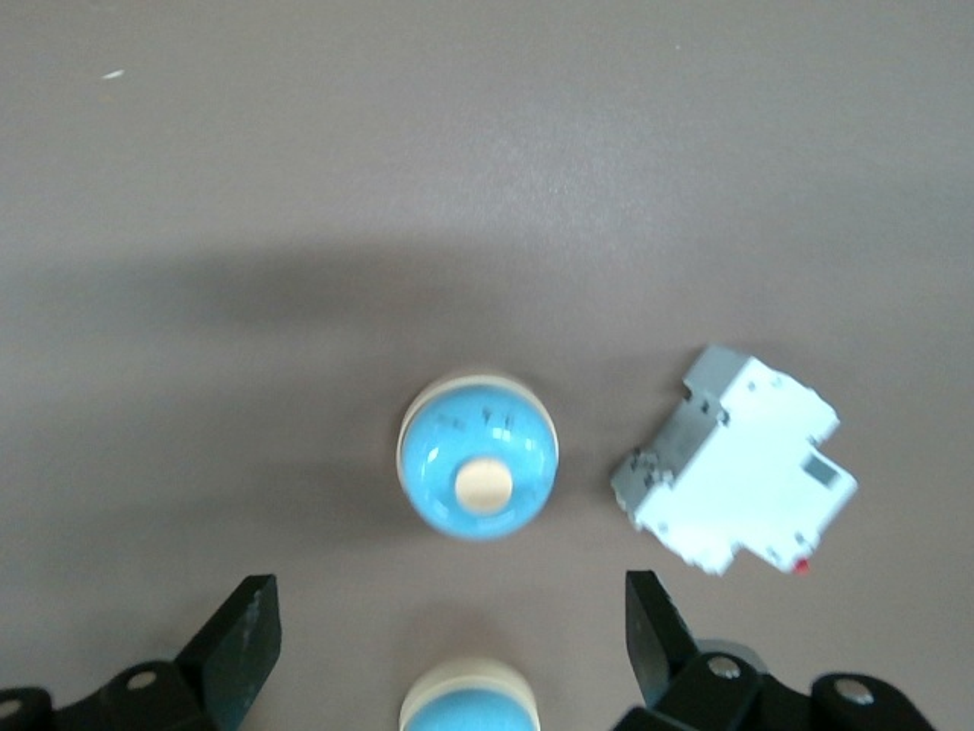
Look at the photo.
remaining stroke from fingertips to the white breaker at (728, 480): 53 millimetres
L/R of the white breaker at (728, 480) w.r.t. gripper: right
